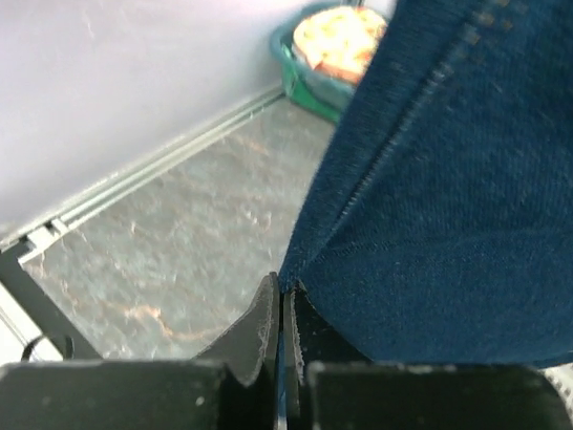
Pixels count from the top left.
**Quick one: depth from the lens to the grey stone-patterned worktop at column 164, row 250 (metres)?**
0.469

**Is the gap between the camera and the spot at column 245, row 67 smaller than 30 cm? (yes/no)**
no

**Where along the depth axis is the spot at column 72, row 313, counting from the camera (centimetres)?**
40.8

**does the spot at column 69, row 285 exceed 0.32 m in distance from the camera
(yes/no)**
yes

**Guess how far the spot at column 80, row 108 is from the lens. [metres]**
0.481

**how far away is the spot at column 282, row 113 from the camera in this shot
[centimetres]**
65.3

